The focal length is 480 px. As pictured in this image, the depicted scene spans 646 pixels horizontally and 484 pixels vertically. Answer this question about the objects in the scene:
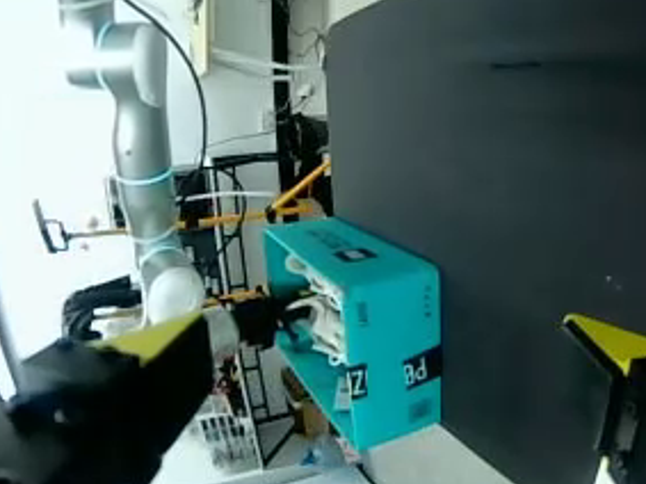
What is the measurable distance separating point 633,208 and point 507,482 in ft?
6.248

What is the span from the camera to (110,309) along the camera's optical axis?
9.061ft

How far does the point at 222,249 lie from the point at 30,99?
1.691 metres

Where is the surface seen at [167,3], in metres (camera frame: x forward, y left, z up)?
(2.940, 1.134, 1.606)

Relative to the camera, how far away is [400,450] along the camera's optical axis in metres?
2.766

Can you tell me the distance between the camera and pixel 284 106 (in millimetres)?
3424

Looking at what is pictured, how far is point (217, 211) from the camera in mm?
3019

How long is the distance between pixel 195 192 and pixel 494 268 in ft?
8.591

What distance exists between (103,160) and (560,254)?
316.4 centimetres

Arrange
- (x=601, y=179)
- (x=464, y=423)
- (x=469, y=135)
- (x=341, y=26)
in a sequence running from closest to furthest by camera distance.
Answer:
(x=601, y=179), (x=469, y=135), (x=464, y=423), (x=341, y=26)

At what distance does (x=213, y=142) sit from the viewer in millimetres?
3300

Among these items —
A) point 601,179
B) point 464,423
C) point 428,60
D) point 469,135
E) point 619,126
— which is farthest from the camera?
point 464,423

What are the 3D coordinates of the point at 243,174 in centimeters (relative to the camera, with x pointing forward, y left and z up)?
(340.0, 57.6, 47.1)

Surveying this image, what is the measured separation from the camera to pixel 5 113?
8.841ft

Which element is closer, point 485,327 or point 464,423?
point 485,327

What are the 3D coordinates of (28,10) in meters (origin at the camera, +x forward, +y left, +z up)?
(2.572, 2.094, 1.451)

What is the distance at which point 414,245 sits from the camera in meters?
0.747

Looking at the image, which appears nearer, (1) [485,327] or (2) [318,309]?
(1) [485,327]

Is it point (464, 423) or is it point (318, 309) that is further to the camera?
point (318, 309)

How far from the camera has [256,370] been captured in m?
3.776

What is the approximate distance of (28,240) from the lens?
115.82 inches

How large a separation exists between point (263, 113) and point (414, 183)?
2.869 meters

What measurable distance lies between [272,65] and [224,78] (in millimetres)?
394
